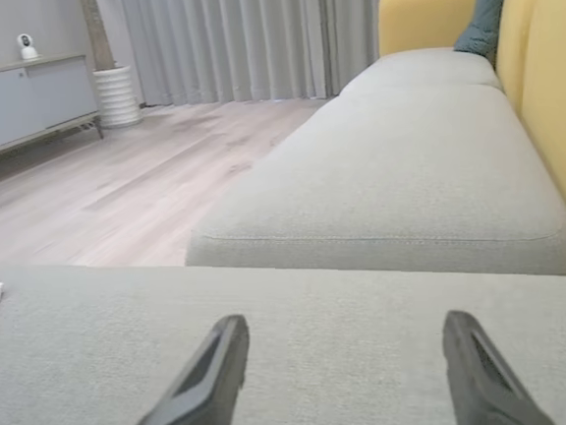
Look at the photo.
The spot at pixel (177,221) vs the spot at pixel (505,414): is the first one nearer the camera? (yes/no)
No
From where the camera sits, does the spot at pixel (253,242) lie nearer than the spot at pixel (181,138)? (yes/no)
Yes
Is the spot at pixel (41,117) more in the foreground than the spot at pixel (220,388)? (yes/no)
No
